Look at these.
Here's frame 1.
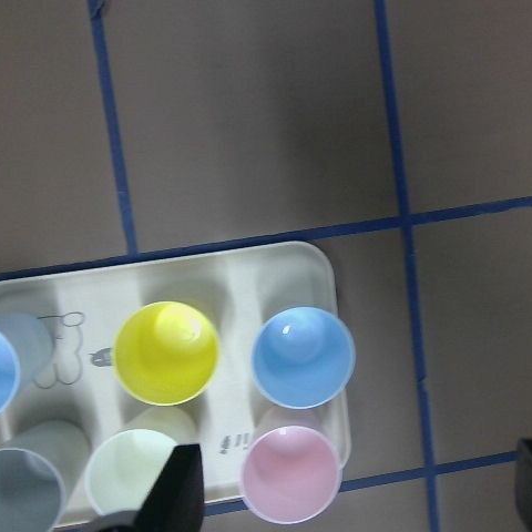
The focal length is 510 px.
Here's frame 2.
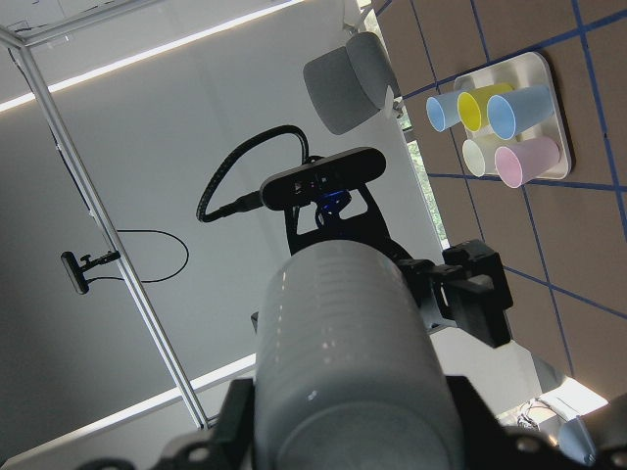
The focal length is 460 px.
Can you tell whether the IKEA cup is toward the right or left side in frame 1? left
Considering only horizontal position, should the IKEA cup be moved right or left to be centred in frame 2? left
